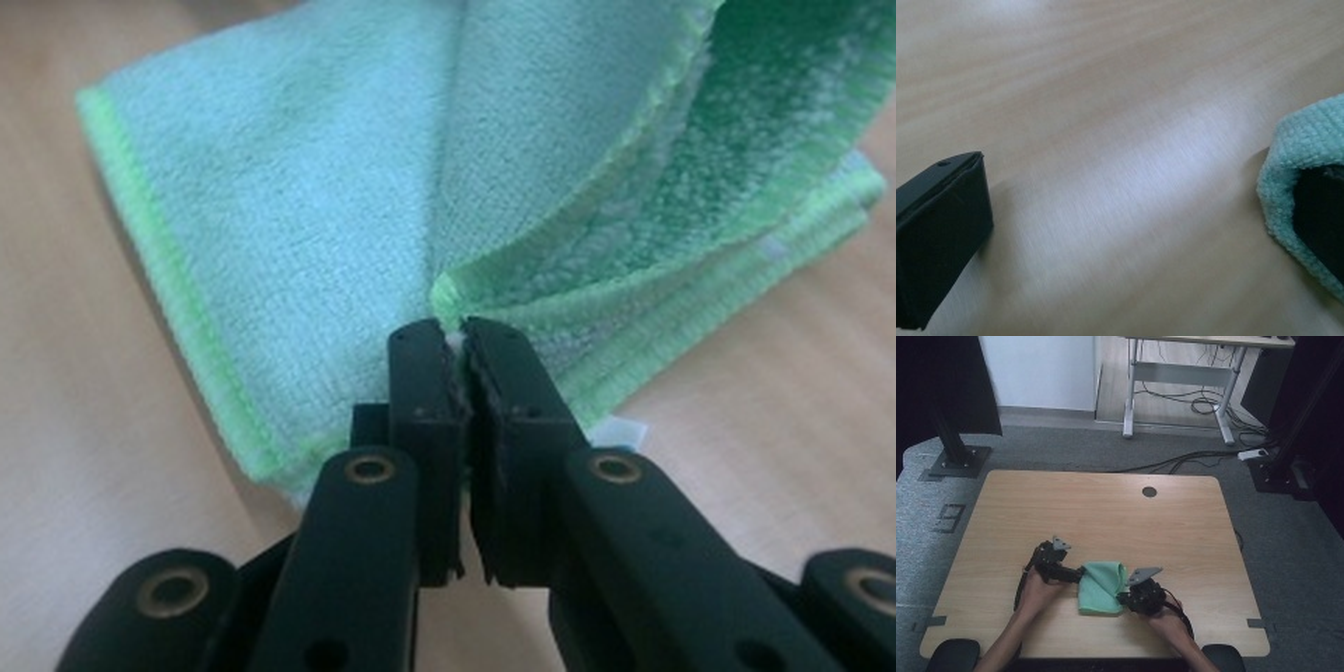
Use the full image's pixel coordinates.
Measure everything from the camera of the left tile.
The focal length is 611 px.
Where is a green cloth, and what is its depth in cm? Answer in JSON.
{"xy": [368, 181], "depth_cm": 11.6}
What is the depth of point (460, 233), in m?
0.104
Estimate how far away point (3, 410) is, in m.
0.128
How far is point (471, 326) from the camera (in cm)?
9.1
